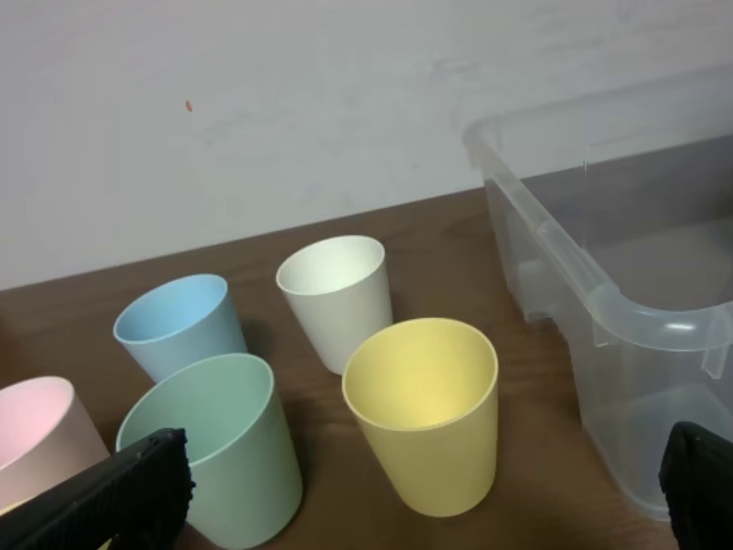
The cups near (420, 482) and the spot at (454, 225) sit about 13in from each other.
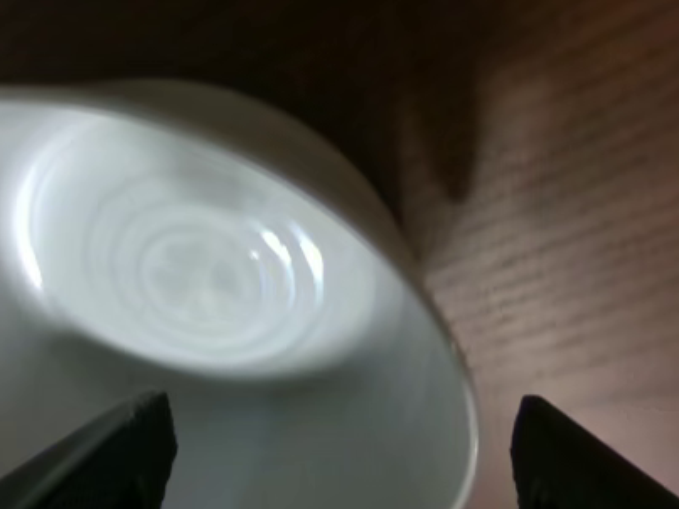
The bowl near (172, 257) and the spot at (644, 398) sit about 5in from each other.
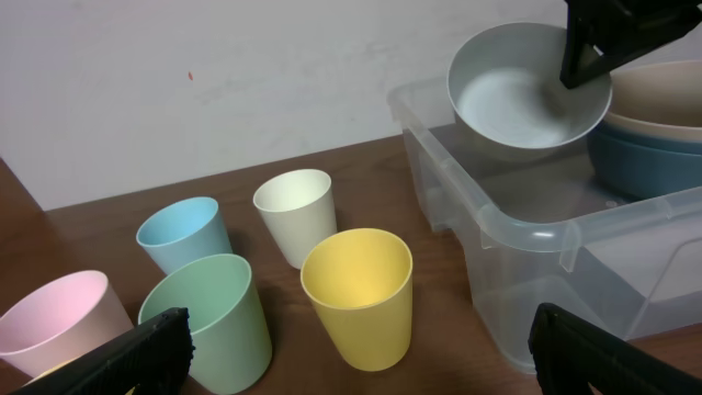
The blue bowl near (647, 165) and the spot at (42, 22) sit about 29in from each other.
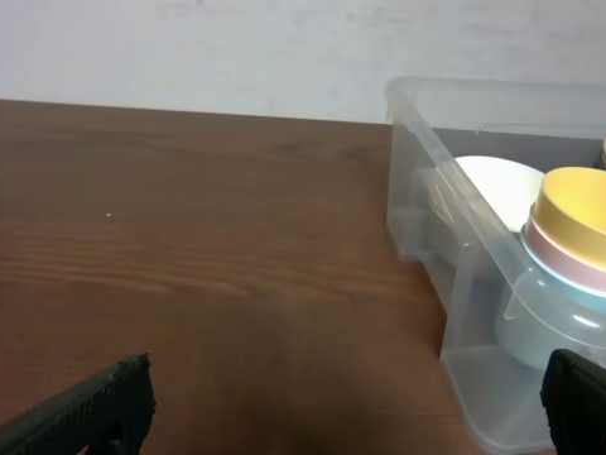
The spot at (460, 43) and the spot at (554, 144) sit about 8in from each other.
